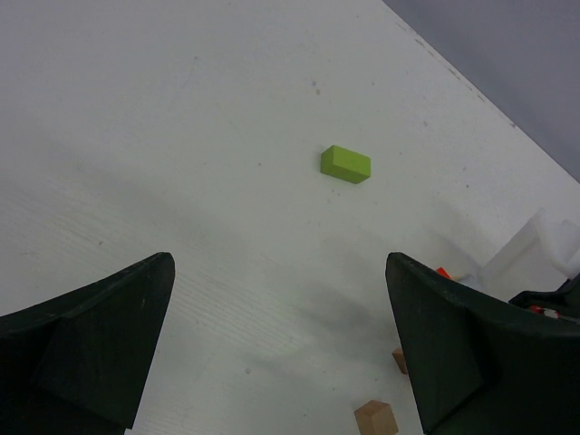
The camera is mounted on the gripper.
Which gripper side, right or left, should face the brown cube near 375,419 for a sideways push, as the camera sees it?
Right
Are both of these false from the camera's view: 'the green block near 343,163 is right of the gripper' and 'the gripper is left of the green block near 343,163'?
No
